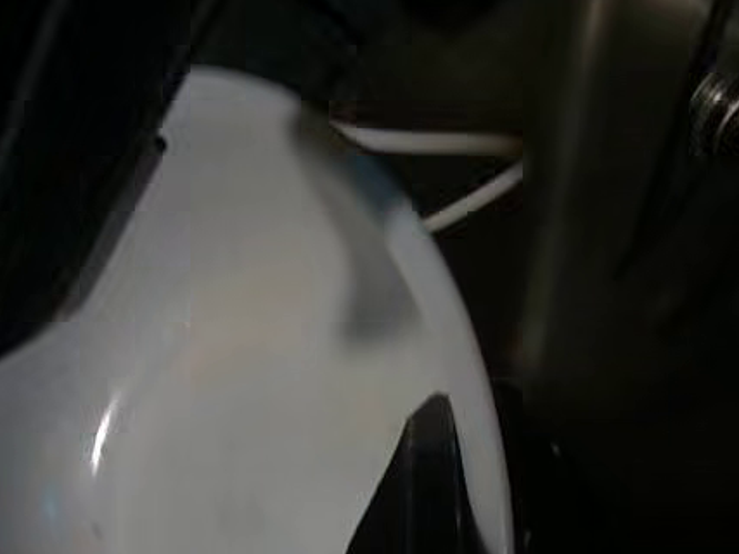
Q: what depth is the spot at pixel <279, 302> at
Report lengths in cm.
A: 13.6
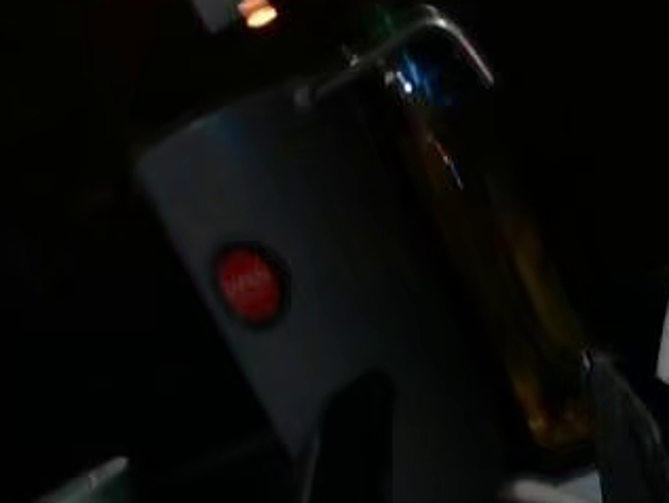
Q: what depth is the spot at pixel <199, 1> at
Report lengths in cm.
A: 58.3
